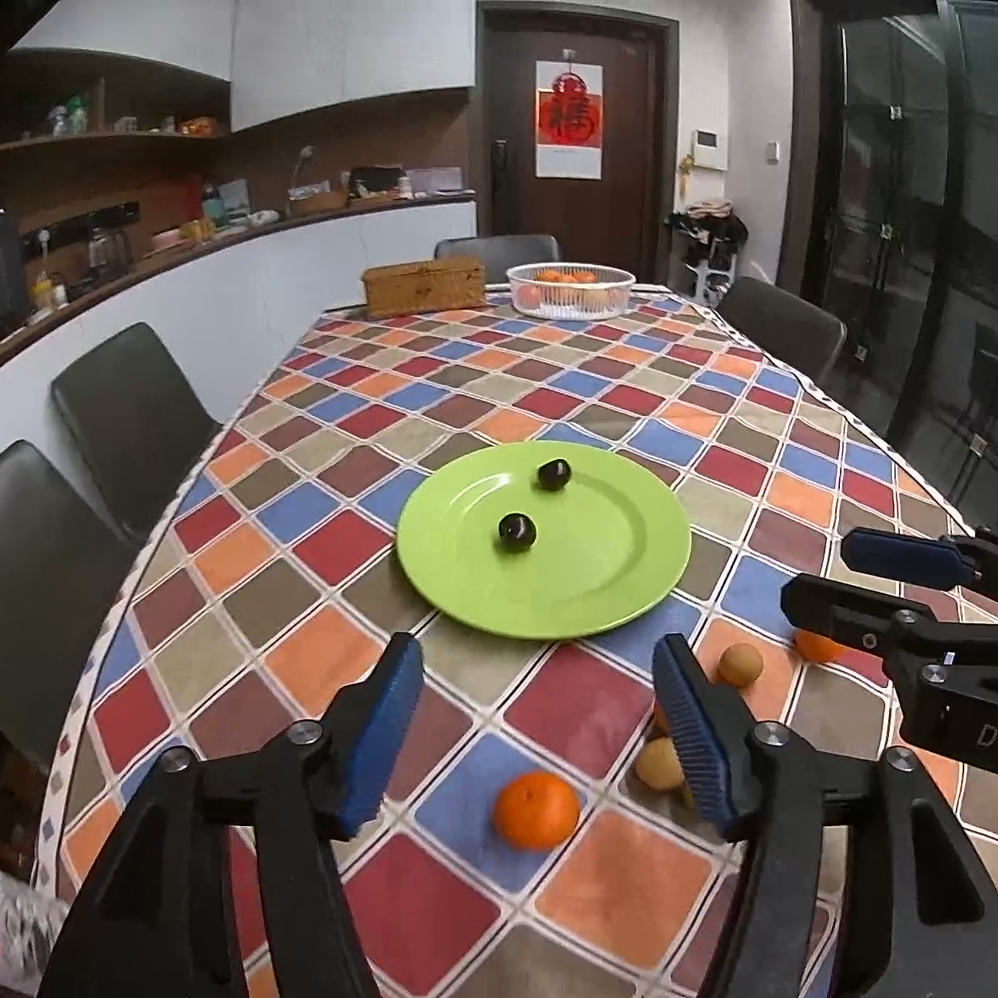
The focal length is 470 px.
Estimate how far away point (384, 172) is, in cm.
156.8
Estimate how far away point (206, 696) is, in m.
0.245
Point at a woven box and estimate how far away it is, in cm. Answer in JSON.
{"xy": [429, 285], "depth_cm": 86.0}
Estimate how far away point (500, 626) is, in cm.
27.9
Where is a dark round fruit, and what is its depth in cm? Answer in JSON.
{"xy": [514, 531], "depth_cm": 33.8}
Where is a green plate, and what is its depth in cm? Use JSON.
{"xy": [609, 552], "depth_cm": 34.8}
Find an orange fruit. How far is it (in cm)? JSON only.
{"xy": [536, 812], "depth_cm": 18.3}
